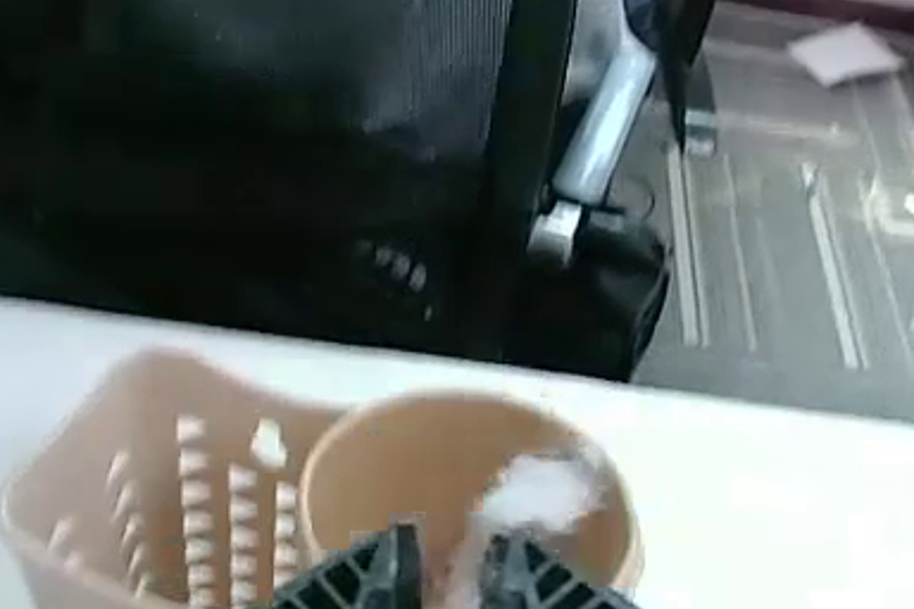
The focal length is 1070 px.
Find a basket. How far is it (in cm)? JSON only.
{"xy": [148, 526], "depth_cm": 31.2}
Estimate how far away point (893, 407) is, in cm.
151.1
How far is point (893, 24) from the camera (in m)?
2.19
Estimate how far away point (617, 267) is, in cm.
84.7
